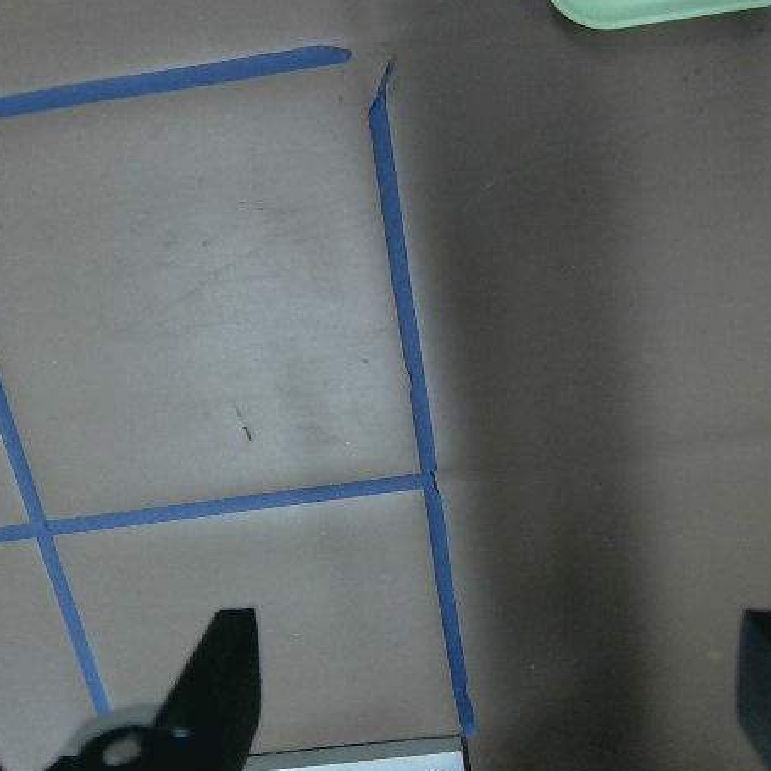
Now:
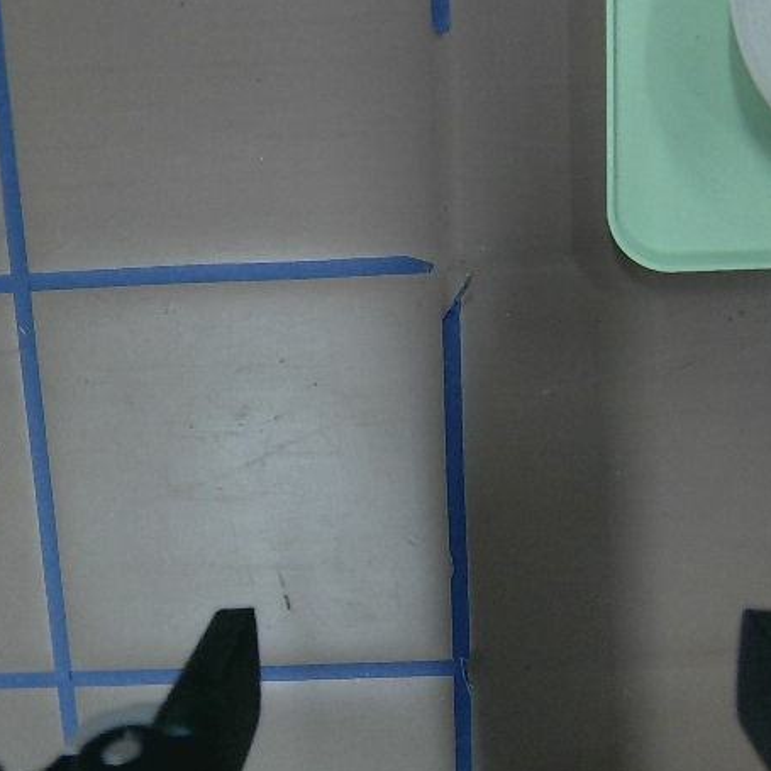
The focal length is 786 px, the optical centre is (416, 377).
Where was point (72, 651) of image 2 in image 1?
[42, 501]
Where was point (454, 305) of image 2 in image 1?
[379, 96]
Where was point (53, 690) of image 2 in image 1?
[32, 541]
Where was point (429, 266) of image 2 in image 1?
[347, 54]
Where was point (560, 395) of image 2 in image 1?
[504, 187]
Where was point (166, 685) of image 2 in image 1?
[142, 525]
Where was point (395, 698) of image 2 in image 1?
[369, 516]
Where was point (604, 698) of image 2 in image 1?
[577, 497]
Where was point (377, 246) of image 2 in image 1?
[285, 36]
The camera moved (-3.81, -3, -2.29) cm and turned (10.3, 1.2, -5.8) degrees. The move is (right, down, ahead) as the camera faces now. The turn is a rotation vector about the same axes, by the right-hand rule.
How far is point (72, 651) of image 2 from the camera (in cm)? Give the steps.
In image 1: (42, 501)
Lens distortion: small
With the camera's turn undone = (42, 501) rotated by (-10.3, -1.2, 5.8) degrees = (-13, 611)
Parallax in x = -13 − 72 = -85 px
Pixels from centre = -13 − 416 = -429 px
Depth = (focal length × move right − pixels from centre × move ahead) / parallax = (786 × (-3.81) − (-429) × (-2.29)) / (-85) = (-2994.66 − 982.41) / (-85) = -3977.07 / (-85) = 46.8 cm
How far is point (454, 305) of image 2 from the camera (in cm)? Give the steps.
In image 1: (379, 96)
Lens distortion: small
With the camera's turn undone = (379, 96) rotated by (-10.3, -1.2, 5.8) degrees = (385, 244)
Parallax in x = 385 − 454 = -69 px
Pixels from centre = 385 − 416 = -31 px
Depth = (focal length × move right − pixels from centre × move ahead) / parallax = (786 × (-3.81) − (-31) × (-2.29)) / (-69) = (-2994.66 − 70.99) / (-69) = -3065.65 / (-69) = 44.4 cm
